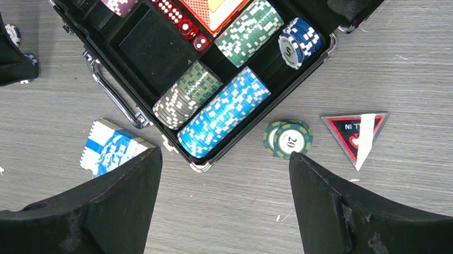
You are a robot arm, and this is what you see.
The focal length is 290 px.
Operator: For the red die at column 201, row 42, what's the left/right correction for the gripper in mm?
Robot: left by 29
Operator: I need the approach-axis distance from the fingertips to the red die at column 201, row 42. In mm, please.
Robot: 192
